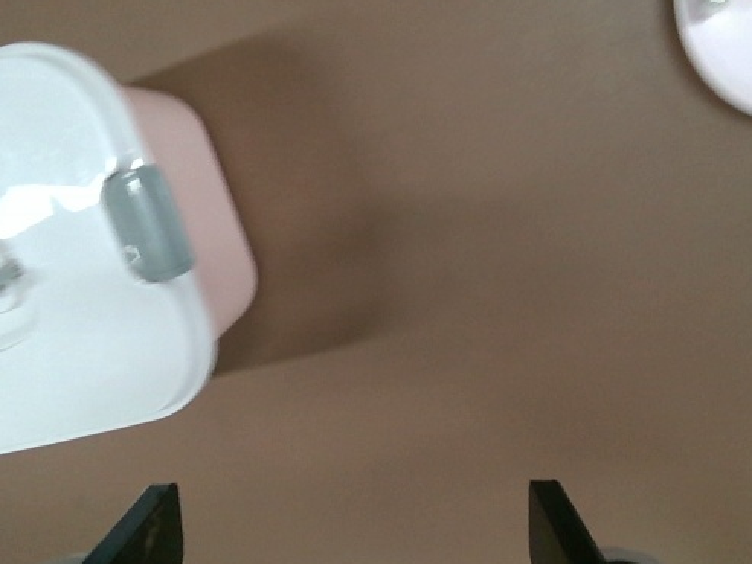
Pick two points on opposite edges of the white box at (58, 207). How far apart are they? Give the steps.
Actual size ≈ 25.0 cm
Endpoints: (58, 48), (58, 441)
Size in pixels = 441 - 48 = 393 px
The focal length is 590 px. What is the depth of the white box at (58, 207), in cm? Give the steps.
Distance from the camera = focal length · actual size / size in pixels = 590 · 25.0 / 393 = 37.5 cm
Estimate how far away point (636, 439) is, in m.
0.48
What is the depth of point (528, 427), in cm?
49.3
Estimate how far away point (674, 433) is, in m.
0.47
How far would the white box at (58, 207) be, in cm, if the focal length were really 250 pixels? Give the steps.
Distance from the camera = focal length · actual size / size in pixels = 250 · 25.0 / 393 = 15.9 cm
